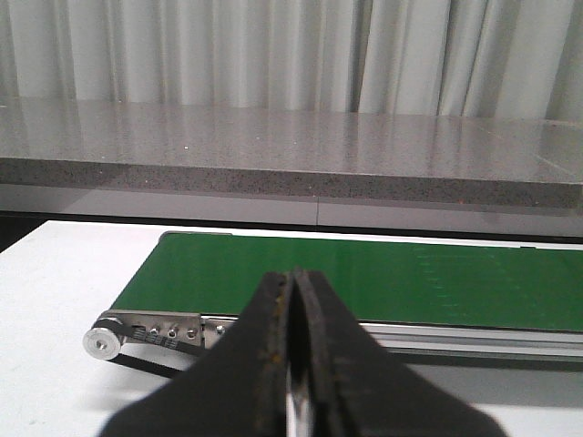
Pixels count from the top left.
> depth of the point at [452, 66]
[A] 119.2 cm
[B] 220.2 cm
A
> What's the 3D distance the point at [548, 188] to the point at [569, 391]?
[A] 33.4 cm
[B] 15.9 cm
A
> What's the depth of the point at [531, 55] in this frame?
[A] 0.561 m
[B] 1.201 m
B
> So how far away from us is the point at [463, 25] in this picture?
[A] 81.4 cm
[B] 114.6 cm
B
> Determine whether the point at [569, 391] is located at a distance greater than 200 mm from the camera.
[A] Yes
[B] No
A
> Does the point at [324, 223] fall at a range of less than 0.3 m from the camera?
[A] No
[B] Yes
A
